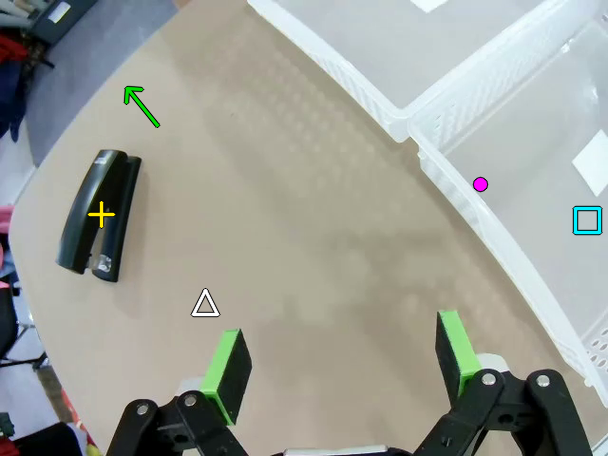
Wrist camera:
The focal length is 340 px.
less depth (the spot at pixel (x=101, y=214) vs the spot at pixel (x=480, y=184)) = the spot at pixel (x=480, y=184)
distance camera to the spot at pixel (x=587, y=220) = 8in
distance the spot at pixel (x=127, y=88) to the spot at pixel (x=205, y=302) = 10in
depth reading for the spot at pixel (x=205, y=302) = 11in
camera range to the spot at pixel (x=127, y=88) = 13in
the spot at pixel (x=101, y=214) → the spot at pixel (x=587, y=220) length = 16in
